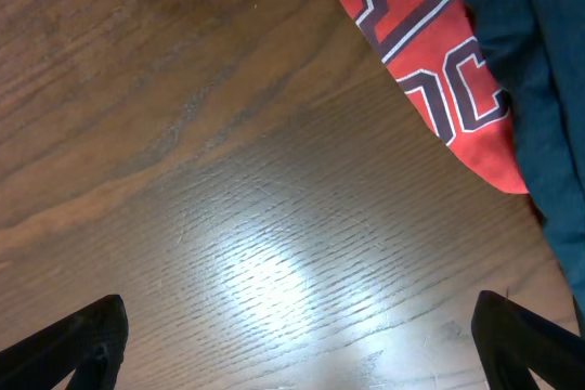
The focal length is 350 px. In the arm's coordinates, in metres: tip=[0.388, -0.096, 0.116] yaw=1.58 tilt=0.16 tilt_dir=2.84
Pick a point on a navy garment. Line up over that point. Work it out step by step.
Navy garment: pixel (563, 47)
Going straight down, the gripper lands at: (287, 193)
Offset right in the image ≈ 0.122 m
Offset up in the image ≈ 0.081 m
Image right, in the arm's axes = (cos(yaw), sin(yaw)) = (cos(1.58), sin(1.58)) = (-0.009, 1.000)
Image up, in the arm's axes = (-sin(yaw), cos(yaw)) = (-1.000, -0.009)
Move = offset right × image right + offset up × image up = 0.122 × (-0.009, 1.000) + 0.081 × (-1.000, -0.009) = (-0.082, 0.121) m
Target = tip + move = (0.388, -0.096) + (-0.082, 0.121) = (0.306, 0.025) m
Distance to move = √((-0.082)² + 0.121²) = 0.146 m
Lined up already (within 0.02 m)? 0.146 ≥ 0.02, so no
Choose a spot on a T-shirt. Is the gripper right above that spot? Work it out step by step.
T-shirt: pixel (416, 30)
Going straight down, the gripper lands at: (287, 193)
Offset right in the image ≈ 0.065 m
Offset up in the image ≈ 0.091 m
Image right, in the arm's axes = (cos(yaw), sin(yaw)) = (cos(1.58), sin(1.58)) = (-0.009, 1.000)
Image up, in the arm's axes = (-sin(yaw), cos(yaw)) = (-1.000, -0.009)
Move = offset right × image right + offset up × image up = 0.065 × (-0.009, 1.000) + 0.091 × (-1.000, -0.009) = (-0.092, 0.064) m
Target = tip + move = (0.388, -0.096) + (-0.092, 0.064) = (0.296, -0.032) m
Distance to move = √((-0.092)² + 0.064²) = 0.112 m
Lined up (within 0.02 m)? 0.112 ≥ 0.02, so no
